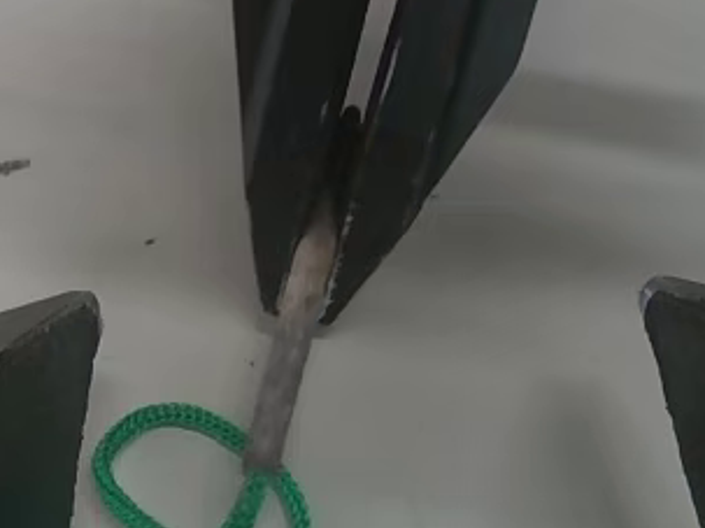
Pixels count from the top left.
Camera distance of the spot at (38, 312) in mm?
93
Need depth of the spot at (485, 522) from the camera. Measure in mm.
108
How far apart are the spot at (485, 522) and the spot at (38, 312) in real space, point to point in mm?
56
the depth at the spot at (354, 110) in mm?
114
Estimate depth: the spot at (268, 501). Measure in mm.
107
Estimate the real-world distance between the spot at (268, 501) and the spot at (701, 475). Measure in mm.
47
